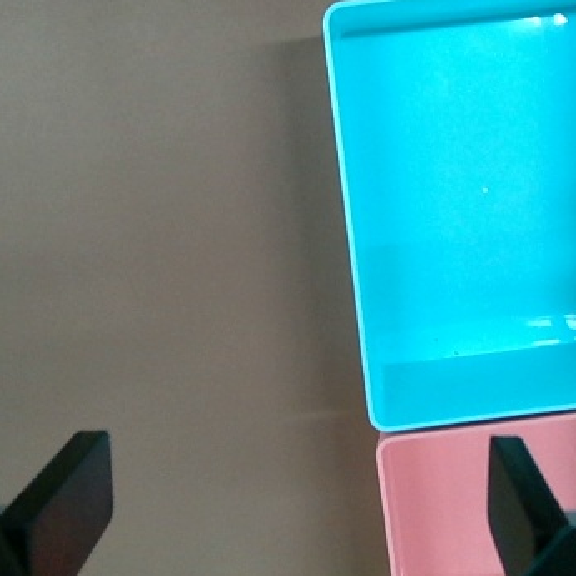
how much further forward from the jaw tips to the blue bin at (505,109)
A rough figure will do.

399 millimeters

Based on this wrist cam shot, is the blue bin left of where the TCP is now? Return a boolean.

False

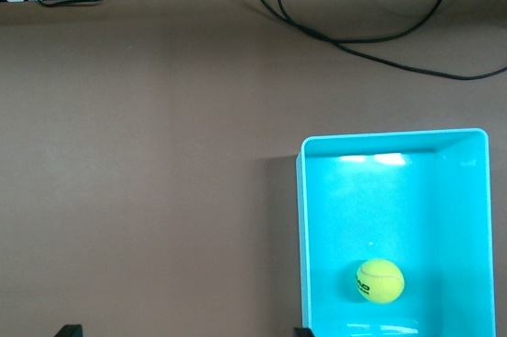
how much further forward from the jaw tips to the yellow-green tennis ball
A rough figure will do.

328 millimeters

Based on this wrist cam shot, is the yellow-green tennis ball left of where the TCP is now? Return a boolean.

False

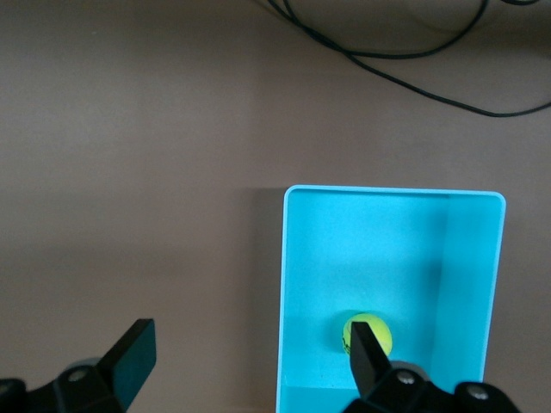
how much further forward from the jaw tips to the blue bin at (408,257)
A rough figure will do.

298 millimeters

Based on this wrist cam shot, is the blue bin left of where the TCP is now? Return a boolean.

False

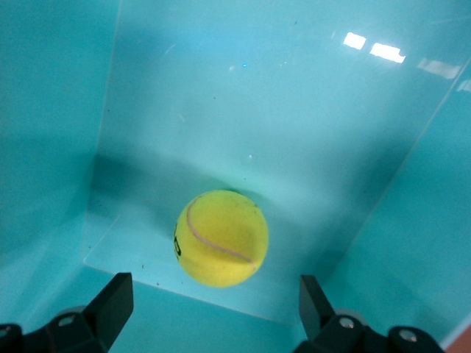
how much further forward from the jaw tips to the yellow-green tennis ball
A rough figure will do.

9 millimeters

